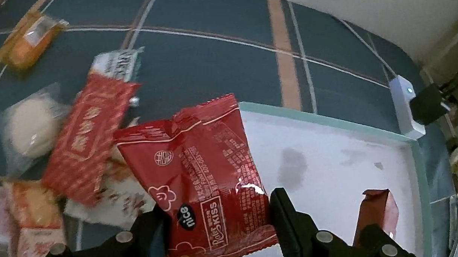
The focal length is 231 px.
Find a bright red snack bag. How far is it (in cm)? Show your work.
Pixel: (202, 188)
Opposite edges: (155, 202), (257, 170)
Size in pixels = √((257 − 155)² + (202 − 170)²) = 107 px
True size ≈ 4.6 cm
Depth = focal length × true size / size in pixels = 231 × 4.6 / 107 = 9.9 cm
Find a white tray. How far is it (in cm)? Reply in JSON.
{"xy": [343, 162], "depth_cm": 24.4}
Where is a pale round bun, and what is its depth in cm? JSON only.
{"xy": [31, 128], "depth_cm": 15.5}
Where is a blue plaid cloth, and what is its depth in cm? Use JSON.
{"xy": [215, 53], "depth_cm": 27.7}
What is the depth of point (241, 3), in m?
0.342
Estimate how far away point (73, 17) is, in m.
0.267
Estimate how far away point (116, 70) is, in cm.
21.0
